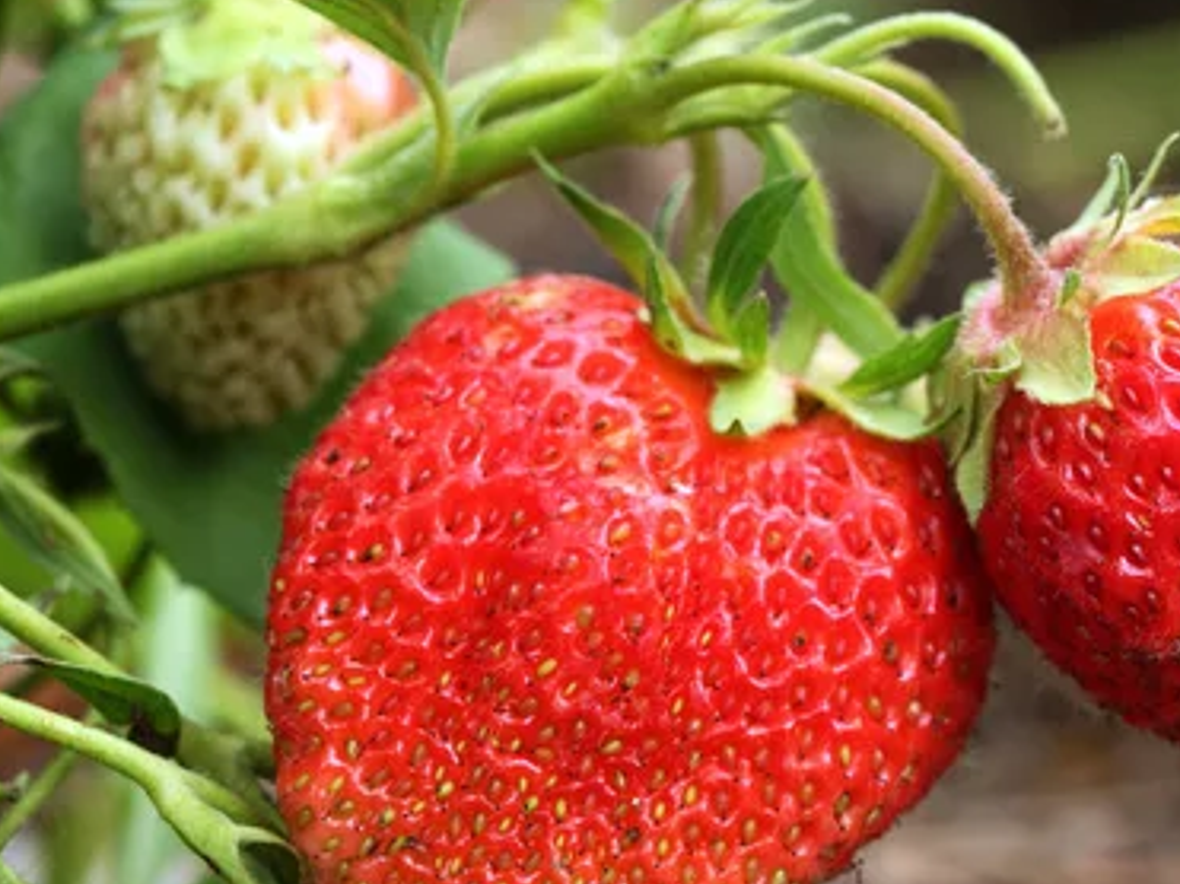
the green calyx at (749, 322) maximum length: 2.6 cm
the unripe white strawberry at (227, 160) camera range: 24.8 cm
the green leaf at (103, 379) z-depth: 25.9 cm
